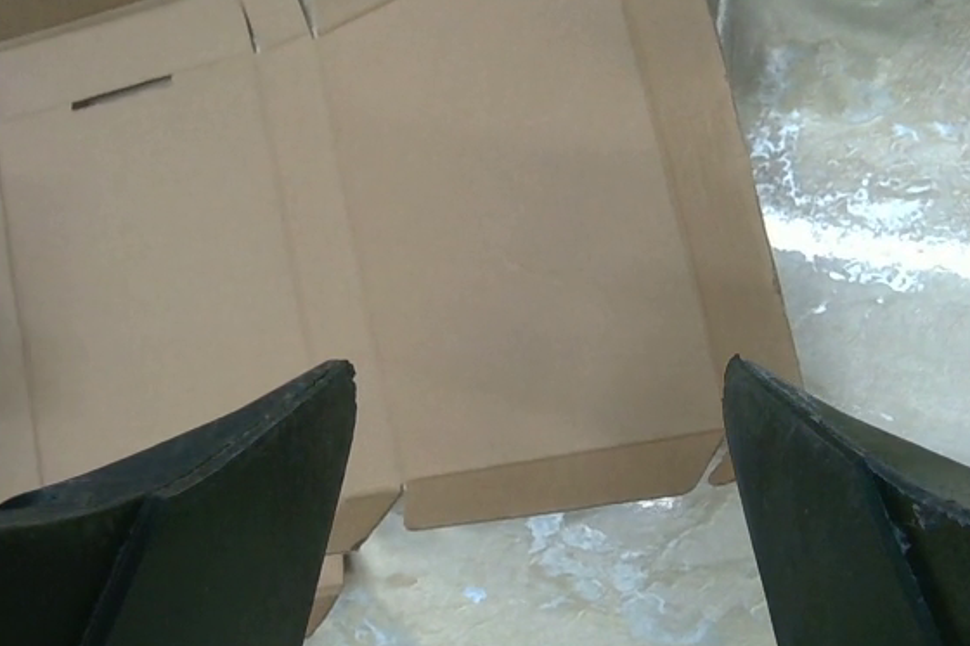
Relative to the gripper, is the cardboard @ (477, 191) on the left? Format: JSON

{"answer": true}

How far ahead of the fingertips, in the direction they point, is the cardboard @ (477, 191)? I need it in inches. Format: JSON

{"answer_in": 4.8}

